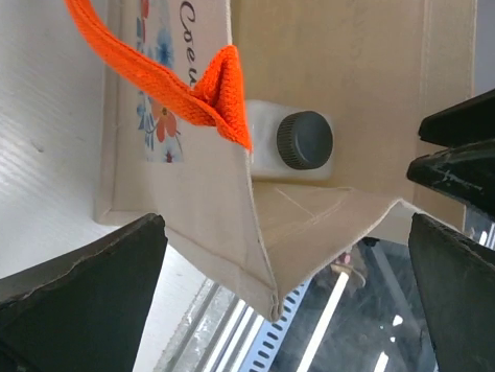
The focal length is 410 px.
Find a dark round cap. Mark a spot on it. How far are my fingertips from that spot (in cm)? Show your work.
Where the fingertips would meet: at (287, 220), depth: about 14.9 cm
Dark round cap: at (304, 137), depth: about 24.0 cm
Ahead = object depth - fingertip depth = 24.0 - 14.9 = 9.1 cm
Right of the fingertips: about 1.0 cm
Down from the fingertips: about -3.7 cm
Distance = sqrt(ahead^2 + right^2 + down^2) = sqrt(9.1^2 + 1.0^2 + (-3.7)^2) = 9.9 cm
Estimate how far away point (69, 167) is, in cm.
32.1
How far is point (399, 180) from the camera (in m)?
0.244
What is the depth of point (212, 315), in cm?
40.4
